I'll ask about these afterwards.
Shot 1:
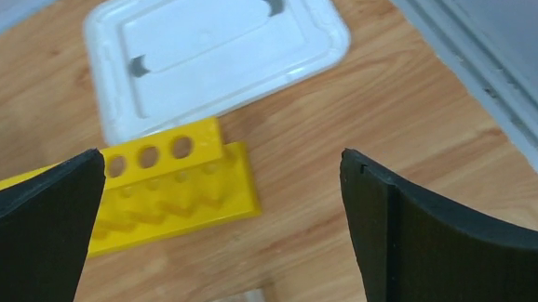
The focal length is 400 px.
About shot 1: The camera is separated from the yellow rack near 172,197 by 39 cm.
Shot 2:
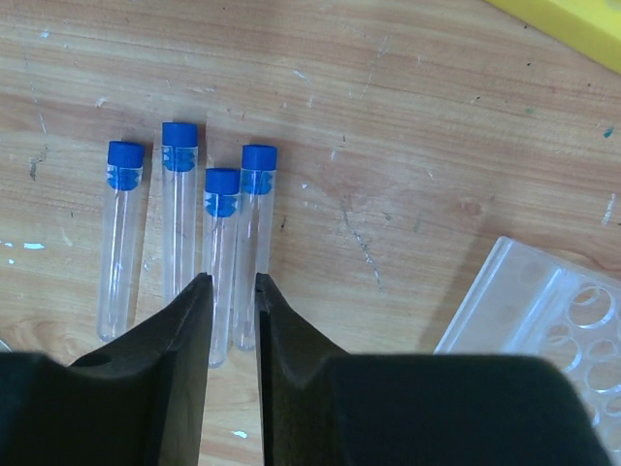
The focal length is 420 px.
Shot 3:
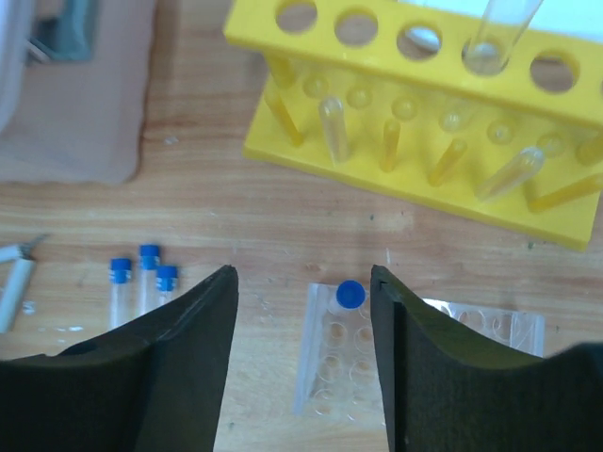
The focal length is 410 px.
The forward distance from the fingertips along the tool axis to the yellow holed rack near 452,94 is 9 cm.
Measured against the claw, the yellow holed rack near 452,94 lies right.
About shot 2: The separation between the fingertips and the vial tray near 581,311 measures 12 cm.
